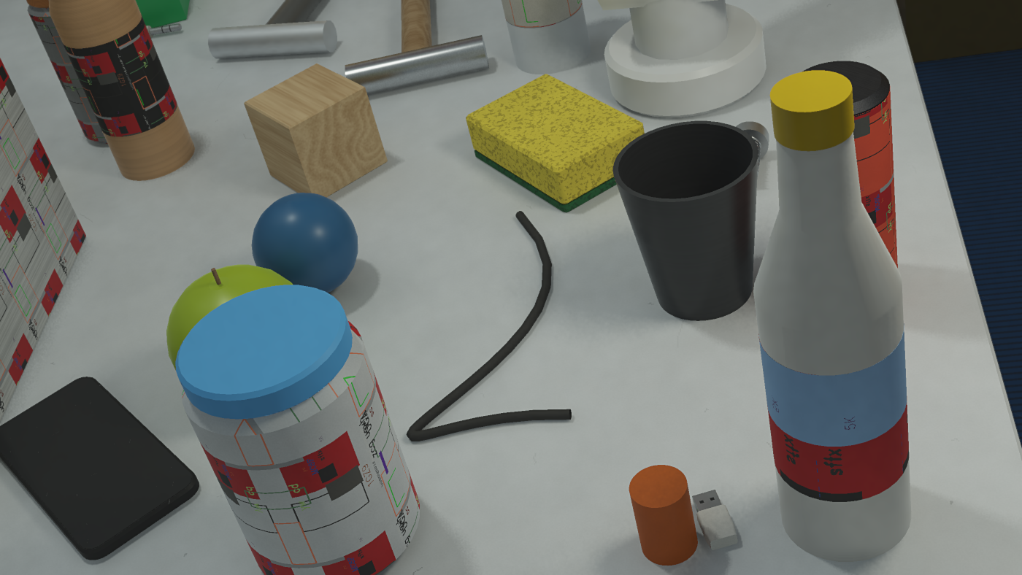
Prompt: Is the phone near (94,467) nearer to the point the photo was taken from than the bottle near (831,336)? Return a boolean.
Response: false

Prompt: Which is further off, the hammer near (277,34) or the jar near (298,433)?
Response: hammer

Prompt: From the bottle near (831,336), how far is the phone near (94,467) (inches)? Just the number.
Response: 17.3

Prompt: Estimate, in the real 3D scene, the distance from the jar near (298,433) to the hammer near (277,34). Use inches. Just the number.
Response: 24.4

